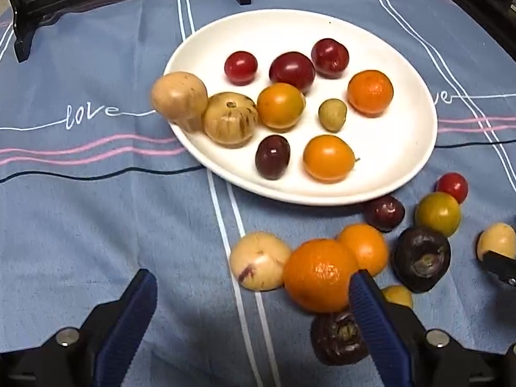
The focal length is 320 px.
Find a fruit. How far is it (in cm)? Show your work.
Position in the image: (328, 157)
Edge pixels: (309, 140), (345, 176)
Size in pixels = √((345 − 309)² + (176 − 140)²) = 51 px
Real size ≈ 3.7 cm
Distance from the camera = focal length × real size / size in pixels = 320 × 3.7 / 51 = 23.2 cm
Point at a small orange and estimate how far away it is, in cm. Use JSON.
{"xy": [319, 268], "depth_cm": 17.2}
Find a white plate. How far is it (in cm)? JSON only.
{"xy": [392, 145], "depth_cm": 27.1}
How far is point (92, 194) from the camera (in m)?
0.24
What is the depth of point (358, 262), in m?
0.19
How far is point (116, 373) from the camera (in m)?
0.07
